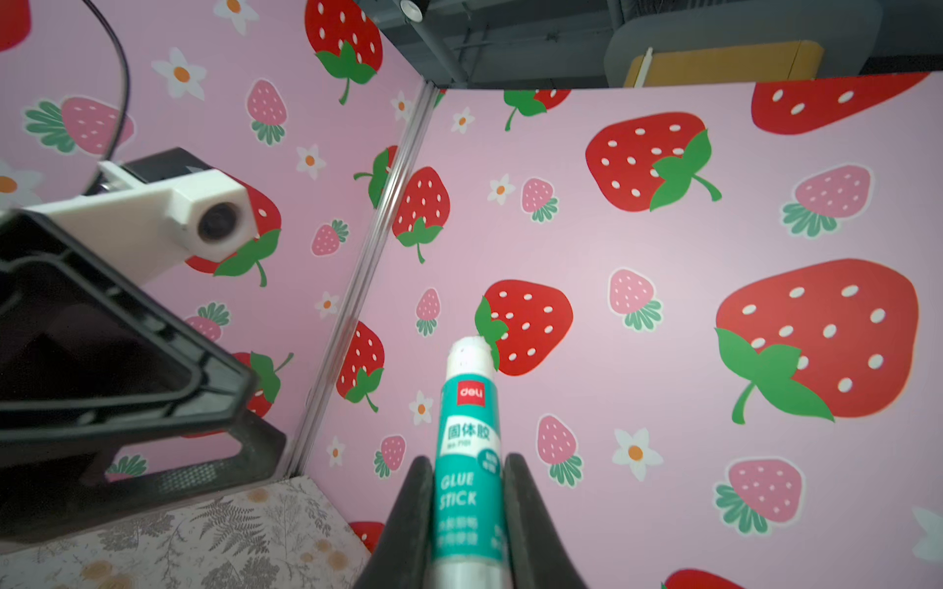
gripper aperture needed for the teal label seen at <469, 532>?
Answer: 1.7cm
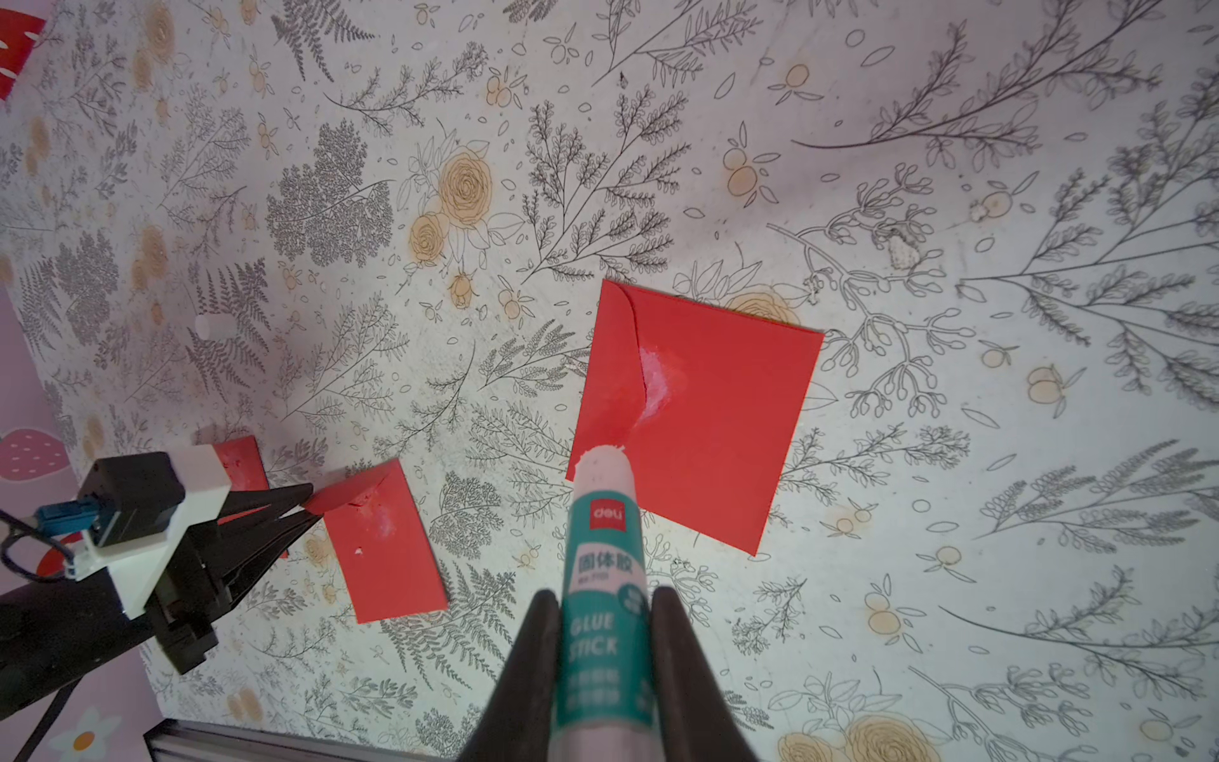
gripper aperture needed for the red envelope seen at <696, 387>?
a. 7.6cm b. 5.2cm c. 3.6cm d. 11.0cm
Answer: d
